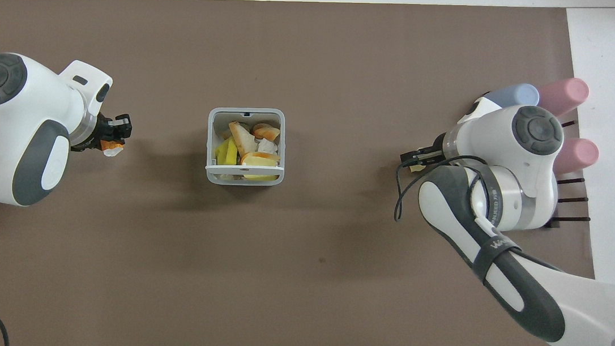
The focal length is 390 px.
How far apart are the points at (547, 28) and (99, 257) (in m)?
1.17
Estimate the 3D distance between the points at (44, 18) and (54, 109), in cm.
57.5
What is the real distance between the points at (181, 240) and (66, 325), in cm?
29.2
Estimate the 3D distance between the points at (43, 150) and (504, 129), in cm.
59.7
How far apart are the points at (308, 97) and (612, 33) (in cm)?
74.7
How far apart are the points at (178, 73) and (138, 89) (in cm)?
9.8
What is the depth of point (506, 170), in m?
0.56
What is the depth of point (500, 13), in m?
0.93
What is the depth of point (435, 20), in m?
0.93
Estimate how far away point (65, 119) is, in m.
0.52
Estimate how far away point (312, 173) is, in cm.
87.6
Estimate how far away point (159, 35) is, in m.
0.92
